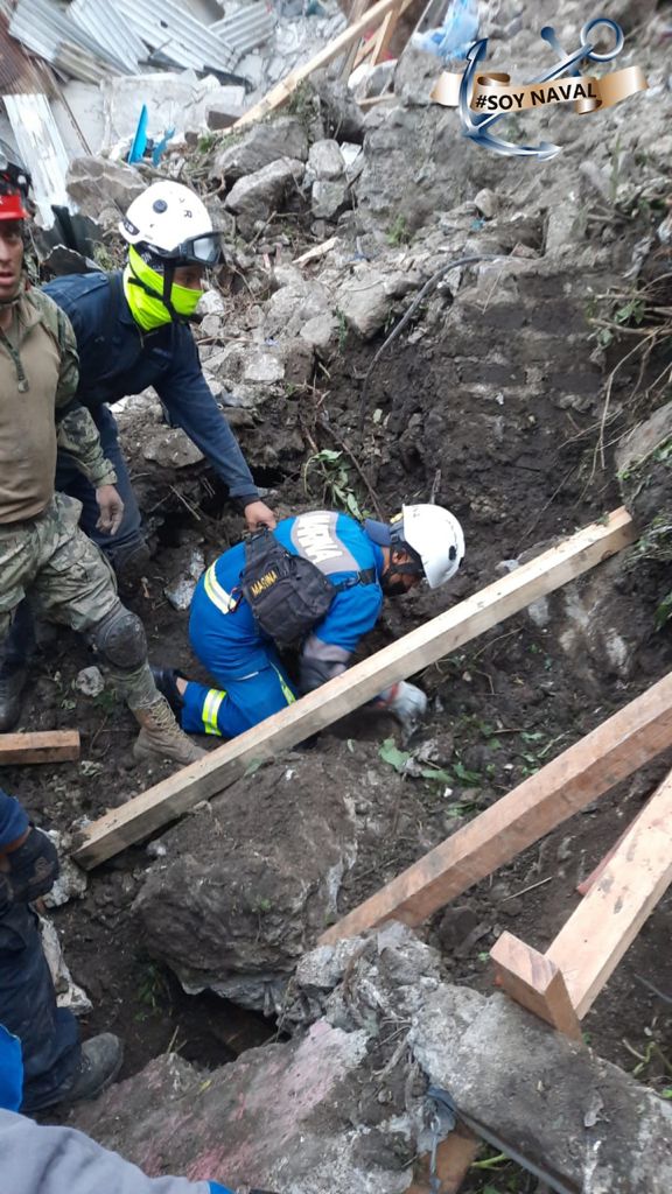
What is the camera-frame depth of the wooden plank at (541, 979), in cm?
155.7
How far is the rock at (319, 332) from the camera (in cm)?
486.3
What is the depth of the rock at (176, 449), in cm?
433.6
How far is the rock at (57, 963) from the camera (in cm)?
285.0
